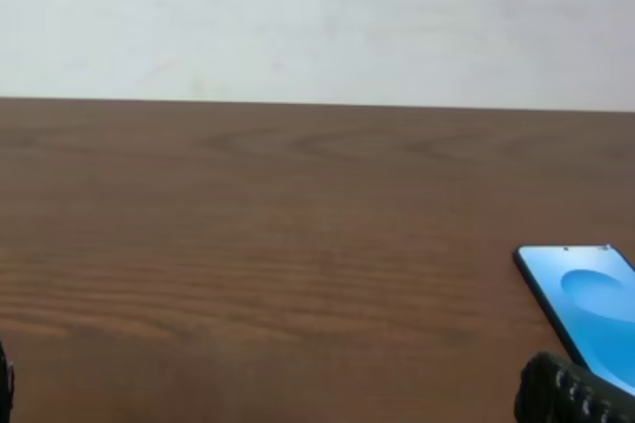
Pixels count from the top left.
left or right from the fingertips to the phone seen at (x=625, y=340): Right.
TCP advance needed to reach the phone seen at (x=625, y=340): 0.18 m.
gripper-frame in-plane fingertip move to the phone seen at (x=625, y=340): Right: 0.21 m / down: 0.14 m.
